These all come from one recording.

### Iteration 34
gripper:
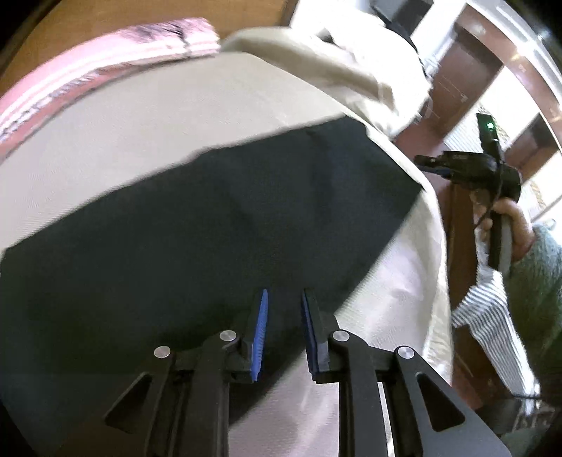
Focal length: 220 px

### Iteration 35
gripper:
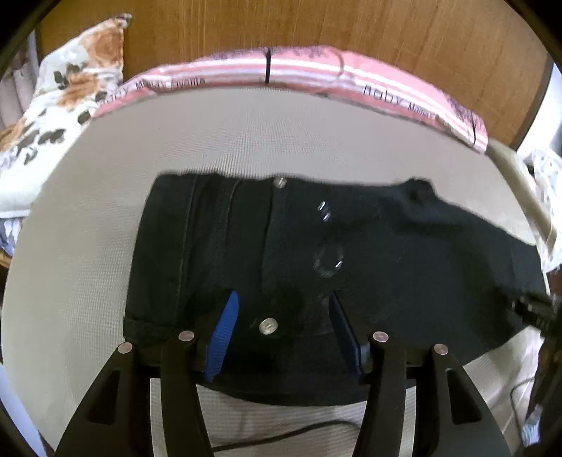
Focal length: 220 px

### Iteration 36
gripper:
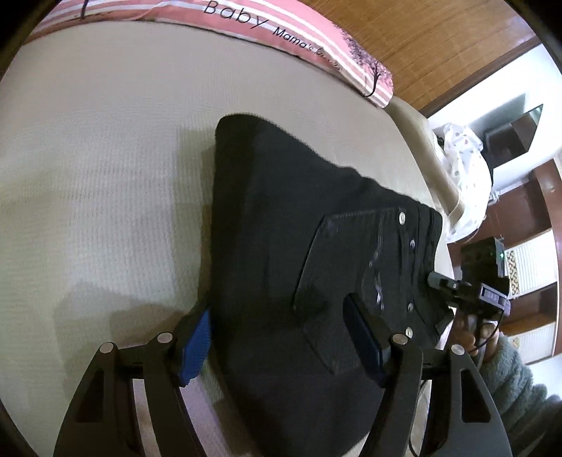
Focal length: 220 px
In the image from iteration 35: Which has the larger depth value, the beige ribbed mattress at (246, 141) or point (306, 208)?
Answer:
It's the beige ribbed mattress at (246, 141).
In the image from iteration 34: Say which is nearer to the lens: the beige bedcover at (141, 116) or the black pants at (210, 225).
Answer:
Should be the black pants.
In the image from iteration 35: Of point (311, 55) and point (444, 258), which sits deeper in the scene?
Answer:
Looks like point (311, 55).
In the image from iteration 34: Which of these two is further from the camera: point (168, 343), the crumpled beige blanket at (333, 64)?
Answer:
The farther one is the crumpled beige blanket at (333, 64).
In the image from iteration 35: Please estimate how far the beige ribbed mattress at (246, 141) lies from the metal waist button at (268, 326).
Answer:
I get 0.227 m.
